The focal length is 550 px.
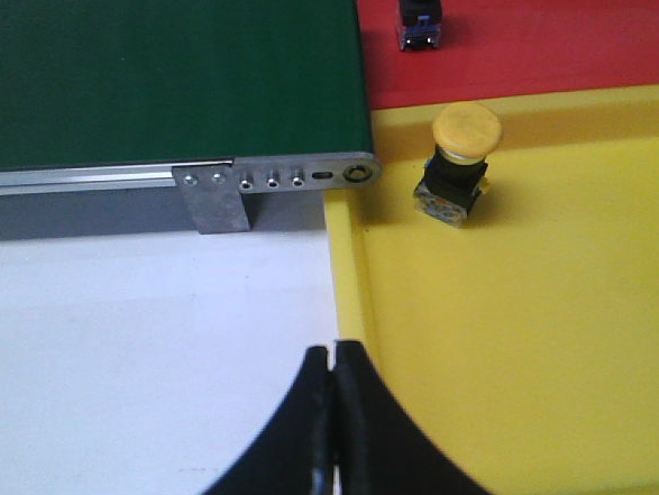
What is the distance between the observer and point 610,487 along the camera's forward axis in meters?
0.28

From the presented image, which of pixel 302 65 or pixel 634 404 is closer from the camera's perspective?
pixel 634 404

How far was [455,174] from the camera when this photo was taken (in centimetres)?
31.5

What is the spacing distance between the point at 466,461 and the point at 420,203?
0.15 metres

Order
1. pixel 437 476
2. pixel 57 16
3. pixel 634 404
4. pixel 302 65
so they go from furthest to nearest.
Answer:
pixel 57 16 > pixel 302 65 > pixel 634 404 > pixel 437 476

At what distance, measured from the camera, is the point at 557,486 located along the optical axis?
0.28 meters

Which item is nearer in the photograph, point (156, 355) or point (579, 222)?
point (156, 355)

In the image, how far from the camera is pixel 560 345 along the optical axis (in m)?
0.31

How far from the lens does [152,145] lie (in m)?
0.30

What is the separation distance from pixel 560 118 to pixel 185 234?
0.848ft

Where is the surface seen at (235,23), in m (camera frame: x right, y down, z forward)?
(-0.060, -0.143, 0.352)

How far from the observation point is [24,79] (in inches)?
12.96

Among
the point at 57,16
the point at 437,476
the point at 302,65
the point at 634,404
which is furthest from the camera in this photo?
the point at 57,16

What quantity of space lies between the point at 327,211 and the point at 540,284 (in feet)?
0.44

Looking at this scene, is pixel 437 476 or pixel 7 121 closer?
pixel 437 476

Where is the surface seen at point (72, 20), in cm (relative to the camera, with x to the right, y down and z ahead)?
(-16.4, -14.5, 35.3)

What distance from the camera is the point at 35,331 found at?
328mm

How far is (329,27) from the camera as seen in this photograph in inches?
13.79

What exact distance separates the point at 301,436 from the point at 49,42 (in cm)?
35.0

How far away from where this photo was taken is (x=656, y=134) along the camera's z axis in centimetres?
38.4

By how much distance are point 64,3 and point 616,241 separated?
38.5 centimetres

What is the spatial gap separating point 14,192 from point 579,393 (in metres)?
0.33

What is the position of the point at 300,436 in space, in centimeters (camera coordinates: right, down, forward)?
(-0.4, 2.7, 7.9)
